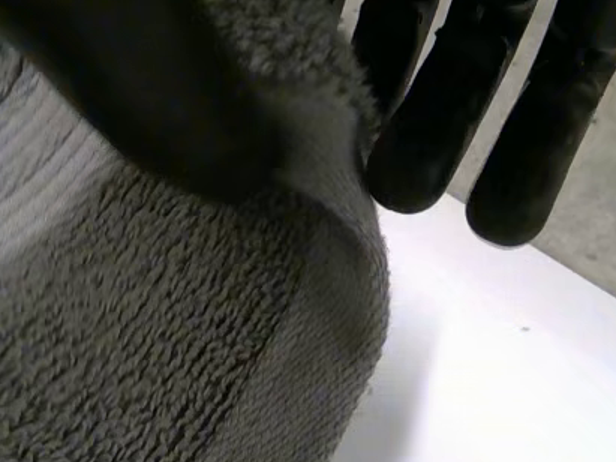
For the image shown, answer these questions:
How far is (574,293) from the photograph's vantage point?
16.76 inches

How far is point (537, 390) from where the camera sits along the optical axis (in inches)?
9.90

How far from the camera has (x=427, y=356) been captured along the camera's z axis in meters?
0.230

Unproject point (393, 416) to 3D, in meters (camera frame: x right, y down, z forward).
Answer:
(0.027, 0.059, 0.187)

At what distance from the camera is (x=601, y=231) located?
0.476 meters

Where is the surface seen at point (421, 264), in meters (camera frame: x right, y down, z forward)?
(0.062, 0.018, 0.317)

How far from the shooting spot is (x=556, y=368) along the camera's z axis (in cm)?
28.4

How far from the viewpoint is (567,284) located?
1.437ft

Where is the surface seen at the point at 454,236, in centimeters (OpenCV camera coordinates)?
(9.9, 0.4, 39.7)

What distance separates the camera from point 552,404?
24.7cm

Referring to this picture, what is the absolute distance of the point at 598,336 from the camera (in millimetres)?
363

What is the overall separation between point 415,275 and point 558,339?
93 millimetres

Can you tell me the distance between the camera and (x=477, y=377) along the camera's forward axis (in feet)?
0.771
